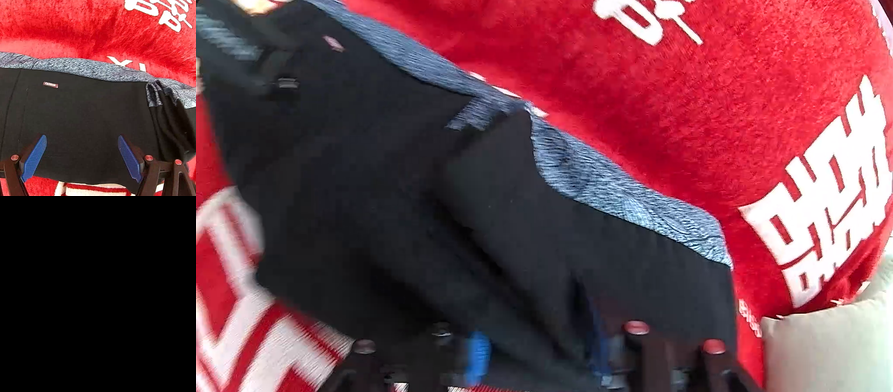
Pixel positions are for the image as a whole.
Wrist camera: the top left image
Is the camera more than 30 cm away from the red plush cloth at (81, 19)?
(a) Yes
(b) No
(b)
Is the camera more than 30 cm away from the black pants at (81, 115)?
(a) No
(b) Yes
(a)
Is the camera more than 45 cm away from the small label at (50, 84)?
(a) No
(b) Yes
(a)
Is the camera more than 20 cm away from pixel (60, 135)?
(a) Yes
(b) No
(b)
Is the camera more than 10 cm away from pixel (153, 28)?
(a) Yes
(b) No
(a)
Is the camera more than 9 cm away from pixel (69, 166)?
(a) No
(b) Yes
(b)
